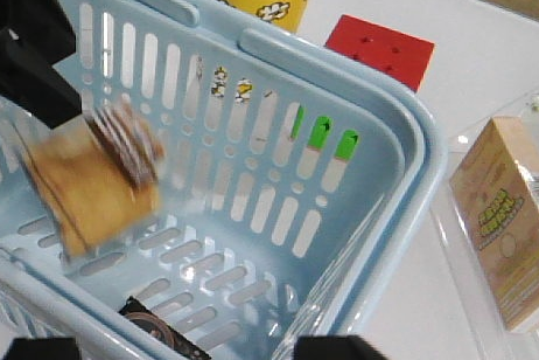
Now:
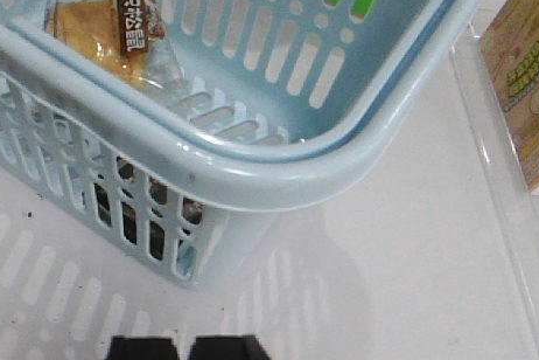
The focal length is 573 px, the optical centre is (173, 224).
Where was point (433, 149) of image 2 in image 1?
[414, 288]
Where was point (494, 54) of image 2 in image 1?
[464, 194]
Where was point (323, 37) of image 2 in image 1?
[300, 201]
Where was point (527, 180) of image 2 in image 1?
[505, 319]
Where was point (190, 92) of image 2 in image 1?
[183, 241]
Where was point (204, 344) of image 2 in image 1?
on the gripper
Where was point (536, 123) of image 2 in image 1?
[508, 265]
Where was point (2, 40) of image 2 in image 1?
[8, 274]
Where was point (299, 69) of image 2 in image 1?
[282, 220]
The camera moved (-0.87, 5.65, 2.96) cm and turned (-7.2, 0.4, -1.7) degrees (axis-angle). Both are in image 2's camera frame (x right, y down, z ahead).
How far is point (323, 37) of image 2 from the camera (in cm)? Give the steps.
Match in image 1: (300, 201)
Lens distortion: small
Without the rotation = (300, 201) rotated by (7.2, -0.4, 1.7) degrees = (299, 132)
Disparity in y = 132 - 37 = 95 px
Pixels from centre = 132 - 224 = -92 px
Depth = (focal length · move down - pixels from centre · move ahead) / disparity = (573 · 5.65 - (-92) · 2.96) / 95 = (3237.45 - (-272.32)) / 95 = 3509.77 / 95 = 36.9 cm
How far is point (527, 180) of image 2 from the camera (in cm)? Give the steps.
Match in image 1: (505, 319)
Lens distortion: small
Without the rotation = (505, 319) rotated by (7.2, -0.4, 1.7) degrees = (493, 255)
Disparity in y = 255 - 180 = 75 px
Pixels from centre = 255 - 224 = 31 px
Depth = (focal length · move down - pixels from centre · move ahead) / disparity = (573 · 5.65 - 31 · 2.96) / 75 = (3237.45 - 91.76) / 75 = 3145.69 / 75 = 41.9 cm
